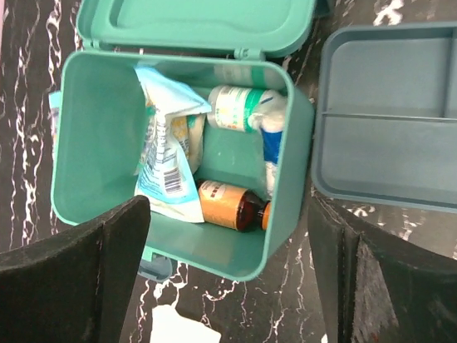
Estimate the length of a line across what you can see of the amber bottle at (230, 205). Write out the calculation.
True size ≈ 4.2 cm
Opposite edges: (226, 227), (235, 186)
Size in the image = √((235 - 226)² + (227 - 186)²) = 42 px
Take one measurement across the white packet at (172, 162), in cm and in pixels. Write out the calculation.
True size ≈ 14.0 cm
Opposite edges: (172, 217), (173, 81)
Size in the image = √((173 - 172)² + (217 - 81)²) = 136 px
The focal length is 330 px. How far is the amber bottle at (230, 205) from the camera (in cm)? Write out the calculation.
Depth = focal length × true size / size in the image = 330 × 4.2 / 42 = 33.0 cm
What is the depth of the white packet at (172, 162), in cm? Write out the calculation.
Depth = focal length × true size / size in the image = 330 × 14.0 / 136 = 34.0 cm
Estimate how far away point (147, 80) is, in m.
0.304
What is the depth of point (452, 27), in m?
0.267
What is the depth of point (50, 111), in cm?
47.6
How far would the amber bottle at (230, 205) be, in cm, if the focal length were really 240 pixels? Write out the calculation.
Depth = focal length × true size / size in the image = 240 × 4.2 / 42 = 24.0 cm
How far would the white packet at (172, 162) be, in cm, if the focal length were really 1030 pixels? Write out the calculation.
Depth = focal length × true size / size in the image = 1030 × 14.0 / 136 = 106.0 cm
